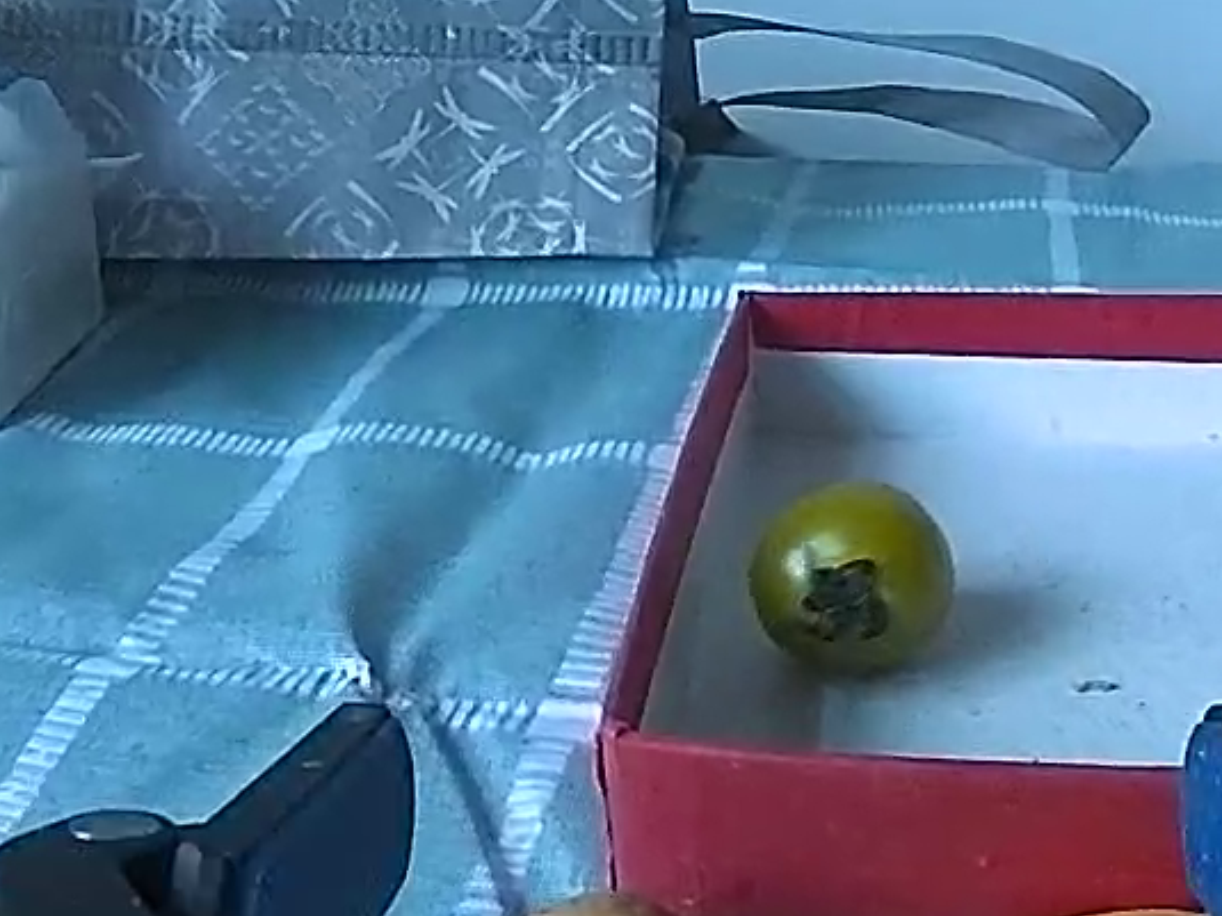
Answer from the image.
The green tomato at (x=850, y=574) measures 3.4 cm across.
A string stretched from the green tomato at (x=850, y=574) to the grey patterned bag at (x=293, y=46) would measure 29.4 cm.
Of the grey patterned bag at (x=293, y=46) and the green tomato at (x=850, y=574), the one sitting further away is the grey patterned bag.
